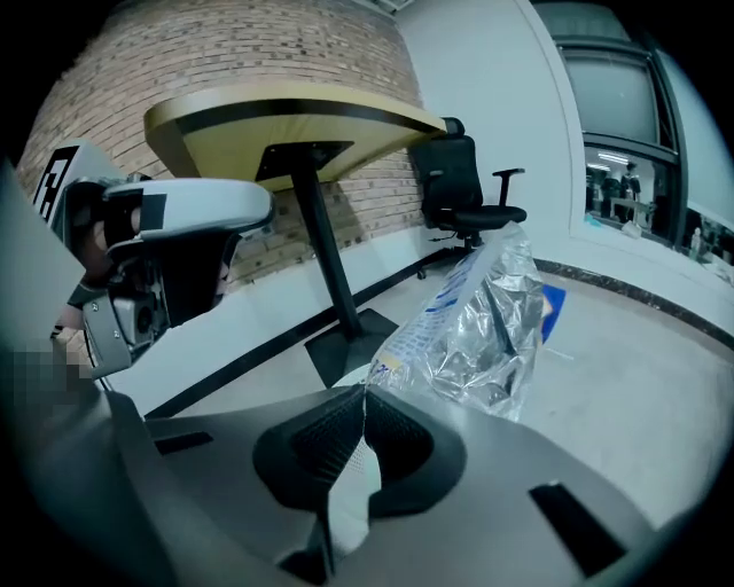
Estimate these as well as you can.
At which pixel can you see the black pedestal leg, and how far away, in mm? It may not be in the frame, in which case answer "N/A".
(x=327, y=276), 577 millimetres

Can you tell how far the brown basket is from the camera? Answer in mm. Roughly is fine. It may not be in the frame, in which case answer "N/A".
N/A

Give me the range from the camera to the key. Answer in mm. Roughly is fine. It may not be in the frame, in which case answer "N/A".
N/A

